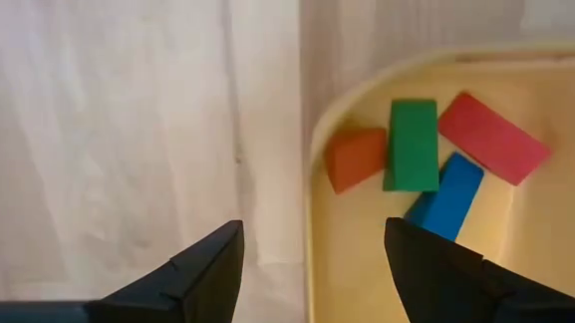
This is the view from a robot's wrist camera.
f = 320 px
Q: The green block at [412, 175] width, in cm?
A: Approximately 3.2 cm.
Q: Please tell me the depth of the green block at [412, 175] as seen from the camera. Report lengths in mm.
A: Maybe 216 mm.
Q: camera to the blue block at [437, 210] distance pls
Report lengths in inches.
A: Looks like 8.8 in.
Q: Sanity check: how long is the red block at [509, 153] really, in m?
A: It's about 0.072 m long.
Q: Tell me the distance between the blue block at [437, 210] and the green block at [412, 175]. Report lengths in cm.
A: My estimate is 3.3 cm.
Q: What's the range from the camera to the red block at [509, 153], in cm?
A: That's 21.7 cm.
